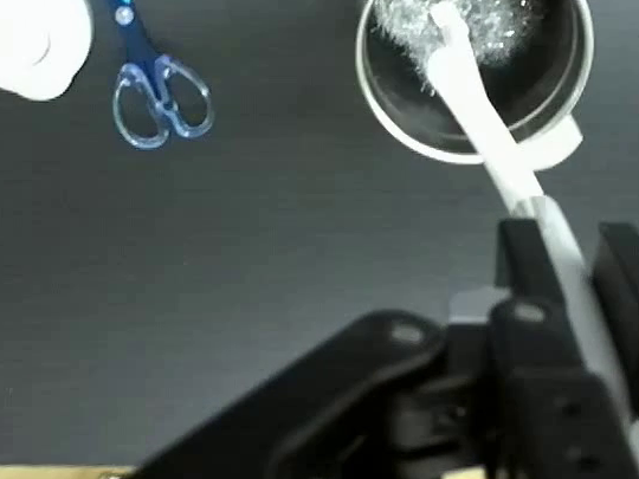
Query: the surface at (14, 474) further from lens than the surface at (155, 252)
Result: yes
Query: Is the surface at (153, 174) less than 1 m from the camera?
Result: yes
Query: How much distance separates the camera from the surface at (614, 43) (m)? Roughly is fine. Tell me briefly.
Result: Somewhere near 0.52 m.
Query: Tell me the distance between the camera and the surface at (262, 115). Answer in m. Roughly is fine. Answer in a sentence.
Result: It's roughly 0.56 m from the lens.
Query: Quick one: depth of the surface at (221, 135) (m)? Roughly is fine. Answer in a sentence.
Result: Its depth is about 0.57 m.
